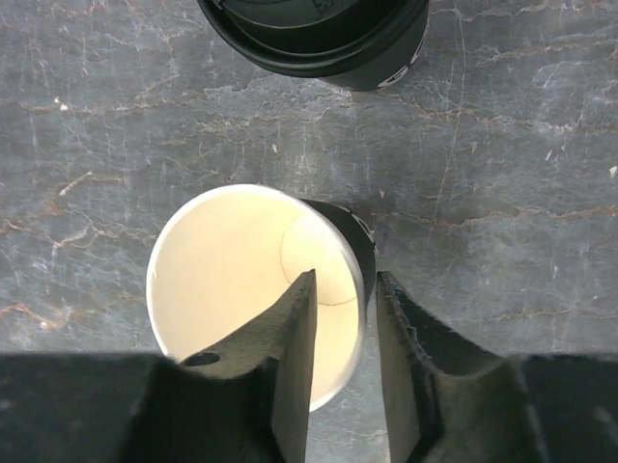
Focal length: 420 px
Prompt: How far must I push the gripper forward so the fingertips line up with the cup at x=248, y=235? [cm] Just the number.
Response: 4.1

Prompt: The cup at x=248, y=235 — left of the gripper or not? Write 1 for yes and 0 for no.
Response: 1

